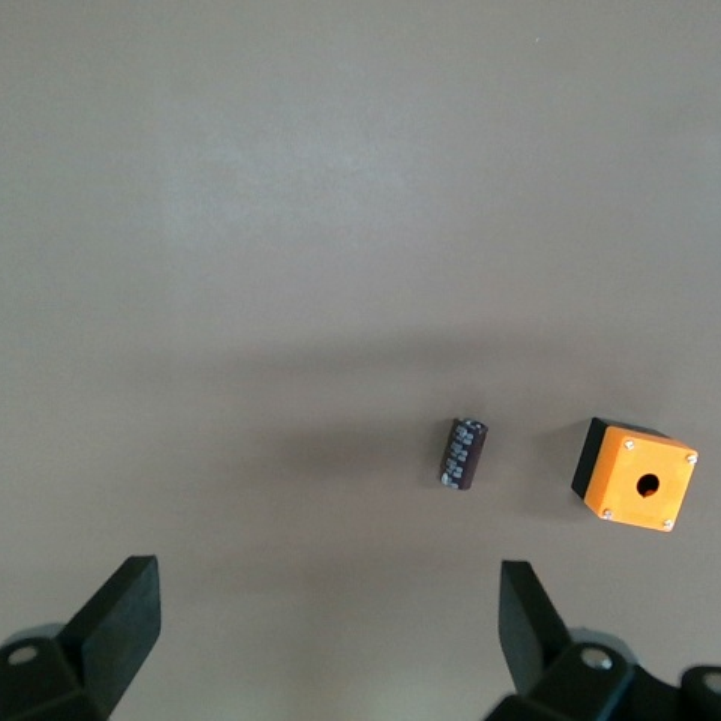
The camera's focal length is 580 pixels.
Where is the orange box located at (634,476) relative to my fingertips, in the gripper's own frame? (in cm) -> It's 24.5 cm to the right, 8.1 cm down and 33.9 cm forward in the gripper's frame.
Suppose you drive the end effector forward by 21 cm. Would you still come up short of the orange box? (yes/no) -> Yes
